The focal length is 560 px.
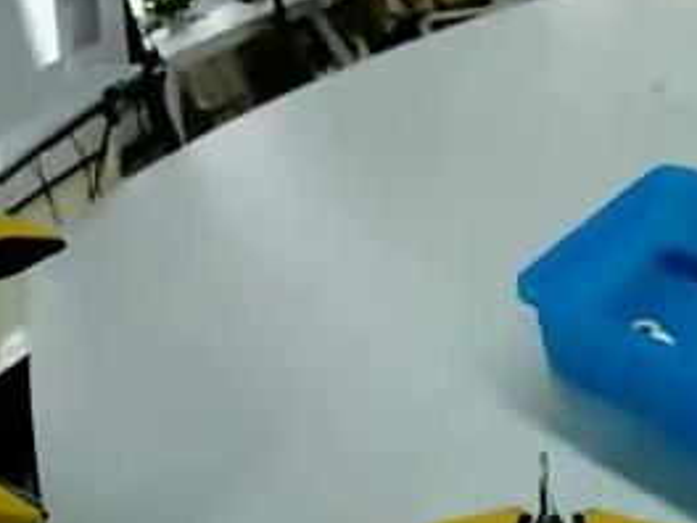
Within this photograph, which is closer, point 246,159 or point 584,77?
point 584,77

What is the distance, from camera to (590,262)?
9.41 inches

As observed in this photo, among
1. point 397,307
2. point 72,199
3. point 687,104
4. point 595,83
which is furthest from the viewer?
point 72,199

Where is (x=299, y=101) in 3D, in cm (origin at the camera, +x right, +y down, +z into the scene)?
(-7.4, -21.0, 73.6)

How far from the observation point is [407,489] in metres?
0.221

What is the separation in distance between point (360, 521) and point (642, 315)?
0.166 m

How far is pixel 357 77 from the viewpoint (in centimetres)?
74.6

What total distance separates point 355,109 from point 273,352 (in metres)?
0.384

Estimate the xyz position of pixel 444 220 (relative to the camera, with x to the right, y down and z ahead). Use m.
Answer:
(0.066, -0.028, 0.377)

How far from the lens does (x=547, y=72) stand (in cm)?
56.6

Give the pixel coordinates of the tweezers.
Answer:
[539, 495]

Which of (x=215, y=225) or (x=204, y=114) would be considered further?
(x=204, y=114)

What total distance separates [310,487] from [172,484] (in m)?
0.082

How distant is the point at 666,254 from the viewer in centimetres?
26.4

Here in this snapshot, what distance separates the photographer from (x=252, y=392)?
0.304 meters

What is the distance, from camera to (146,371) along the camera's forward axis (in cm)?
35.3

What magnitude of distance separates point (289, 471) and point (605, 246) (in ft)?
0.608

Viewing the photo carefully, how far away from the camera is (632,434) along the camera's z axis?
19.9 centimetres
